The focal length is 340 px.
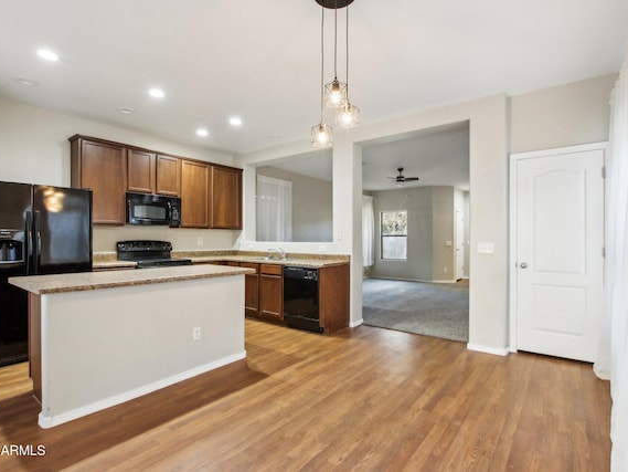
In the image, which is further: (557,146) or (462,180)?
(462,180)

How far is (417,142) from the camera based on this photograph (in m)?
5.19

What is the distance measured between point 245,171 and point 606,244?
503 centimetres

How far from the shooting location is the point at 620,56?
8.96 ft

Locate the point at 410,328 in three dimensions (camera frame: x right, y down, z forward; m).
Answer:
(1.27, 1.23, 4.43)

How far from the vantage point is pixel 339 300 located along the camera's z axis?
442cm

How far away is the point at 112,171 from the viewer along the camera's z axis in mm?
4312

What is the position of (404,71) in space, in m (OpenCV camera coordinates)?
(0.81, -1.47, 3.00)

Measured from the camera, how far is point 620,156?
8.16 feet

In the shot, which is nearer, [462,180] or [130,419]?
[130,419]

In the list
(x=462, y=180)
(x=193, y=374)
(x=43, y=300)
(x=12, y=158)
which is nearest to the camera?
(x=43, y=300)

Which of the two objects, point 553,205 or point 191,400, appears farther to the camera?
point 553,205

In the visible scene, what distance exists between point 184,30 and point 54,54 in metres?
1.22

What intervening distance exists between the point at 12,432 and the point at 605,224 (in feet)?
15.8

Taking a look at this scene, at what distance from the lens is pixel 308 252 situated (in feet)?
16.5

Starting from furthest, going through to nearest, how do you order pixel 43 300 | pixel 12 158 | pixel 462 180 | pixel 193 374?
pixel 462 180 > pixel 12 158 > pixel 193 374 > pixel 43 300

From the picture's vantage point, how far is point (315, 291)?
4.22m

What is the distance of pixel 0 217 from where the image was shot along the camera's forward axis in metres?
3.15

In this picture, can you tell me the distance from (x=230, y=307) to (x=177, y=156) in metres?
2.84

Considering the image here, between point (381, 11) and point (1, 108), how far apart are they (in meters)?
4.08

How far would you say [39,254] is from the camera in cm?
335

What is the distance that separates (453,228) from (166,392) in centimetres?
848

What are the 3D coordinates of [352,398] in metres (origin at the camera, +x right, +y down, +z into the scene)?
(0.29, 1.23, 2.54)
